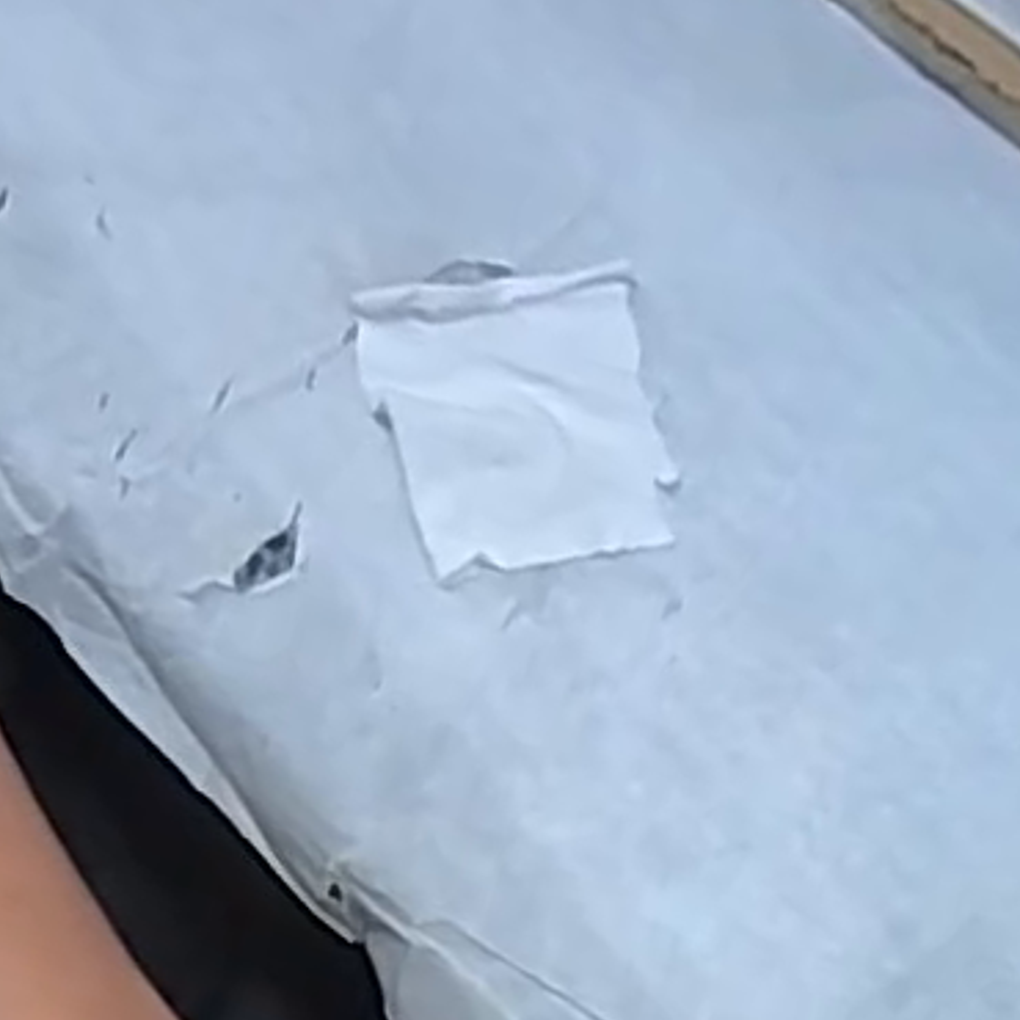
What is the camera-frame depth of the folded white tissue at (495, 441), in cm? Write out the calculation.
Edge pixels: (466, 269), (532, 572)
Physical size across the view ≈ 6.8 cm
Size in pixels = √((532 - 466)² + (572 - 269)²) = 310 px
Focal length ≈ 1640 px
Distance = focal length · physical size / size in pixels = 1640 · 6.8 / 310 = 36.0 cm
